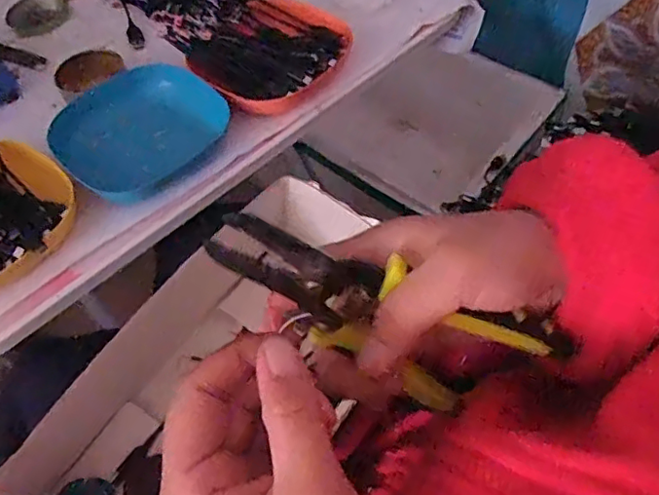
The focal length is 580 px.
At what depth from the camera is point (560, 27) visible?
0.876 metres

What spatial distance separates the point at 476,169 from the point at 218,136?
28.28 inches

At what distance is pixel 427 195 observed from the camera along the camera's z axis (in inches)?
44.59

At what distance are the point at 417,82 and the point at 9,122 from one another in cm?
69.8

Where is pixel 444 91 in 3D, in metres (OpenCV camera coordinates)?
(0.205, -0.278, 1.035)

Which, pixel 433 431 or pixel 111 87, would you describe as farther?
pixel 111 87

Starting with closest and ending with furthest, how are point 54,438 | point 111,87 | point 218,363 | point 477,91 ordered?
point 218,363 < point 54,438 < point 111,87 < point 477,91

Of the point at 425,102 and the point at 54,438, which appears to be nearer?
the point at 54,438

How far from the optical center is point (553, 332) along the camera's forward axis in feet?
0.860

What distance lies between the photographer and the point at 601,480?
191 mm

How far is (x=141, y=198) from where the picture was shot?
465mm

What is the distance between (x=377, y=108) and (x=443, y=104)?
0.121 metres

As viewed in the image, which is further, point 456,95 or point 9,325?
point 456,95

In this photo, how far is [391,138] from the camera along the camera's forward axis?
3.624 feet

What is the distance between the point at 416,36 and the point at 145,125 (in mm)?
284

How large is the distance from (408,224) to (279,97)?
29.0 cm

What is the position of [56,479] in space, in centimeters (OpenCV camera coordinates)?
(-17.1, 14.6, 36.5)

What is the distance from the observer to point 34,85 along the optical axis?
58.1cm

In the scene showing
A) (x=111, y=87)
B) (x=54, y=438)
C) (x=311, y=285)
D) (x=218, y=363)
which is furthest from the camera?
(x=111, y=87)

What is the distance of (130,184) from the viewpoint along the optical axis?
1.526 feet

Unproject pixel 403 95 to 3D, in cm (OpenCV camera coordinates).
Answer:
(13.5, -27.6, 105.9)

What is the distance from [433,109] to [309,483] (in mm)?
949

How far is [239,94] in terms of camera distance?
50.7 centimetres
